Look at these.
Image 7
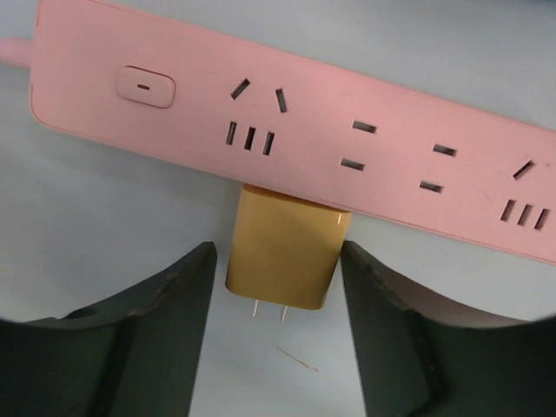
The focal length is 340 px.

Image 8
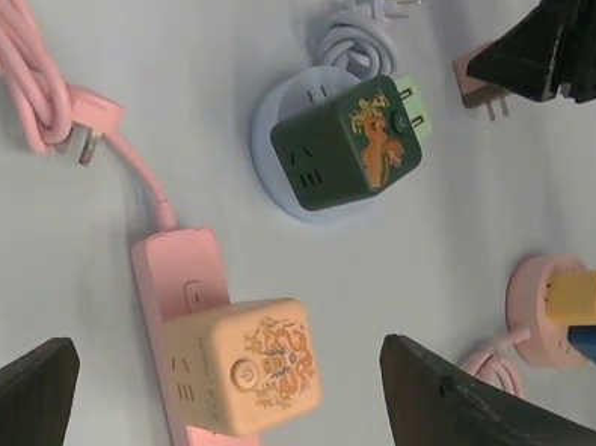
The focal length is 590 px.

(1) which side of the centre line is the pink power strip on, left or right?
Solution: left
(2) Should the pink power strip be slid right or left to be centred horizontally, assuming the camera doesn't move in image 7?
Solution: left
